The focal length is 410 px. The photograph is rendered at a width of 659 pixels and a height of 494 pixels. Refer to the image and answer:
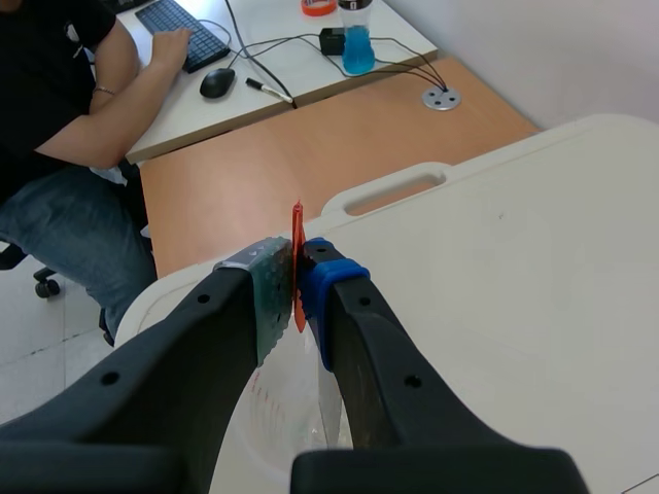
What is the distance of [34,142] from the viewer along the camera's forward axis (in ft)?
2.32

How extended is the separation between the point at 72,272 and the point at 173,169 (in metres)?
0.40

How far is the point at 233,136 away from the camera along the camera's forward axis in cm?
80.3

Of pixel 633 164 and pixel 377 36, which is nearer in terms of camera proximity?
pixel 633 164

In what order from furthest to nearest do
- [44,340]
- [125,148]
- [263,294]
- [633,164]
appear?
1. [44,340]
2. [125,148]
3. [633,164]
4. [263,294]

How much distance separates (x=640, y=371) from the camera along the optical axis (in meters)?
0.27

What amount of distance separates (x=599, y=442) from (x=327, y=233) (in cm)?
24.4

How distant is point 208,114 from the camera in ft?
2.73

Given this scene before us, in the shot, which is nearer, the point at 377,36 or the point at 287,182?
the point at 287,182

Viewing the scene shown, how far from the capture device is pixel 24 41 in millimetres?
726

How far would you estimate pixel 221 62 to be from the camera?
0.94 metres

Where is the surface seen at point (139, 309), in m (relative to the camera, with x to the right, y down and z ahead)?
(-0.165, 0.054, 0.337)

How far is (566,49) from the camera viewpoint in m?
0.61

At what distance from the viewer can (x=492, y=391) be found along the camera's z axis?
0.893ft

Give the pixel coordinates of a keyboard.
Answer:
[193, 26]

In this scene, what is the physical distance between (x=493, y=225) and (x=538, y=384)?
0.445 ft

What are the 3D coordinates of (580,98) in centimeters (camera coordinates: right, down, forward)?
(38.6, -23.1, 62.6)

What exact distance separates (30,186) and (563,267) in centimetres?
105.9
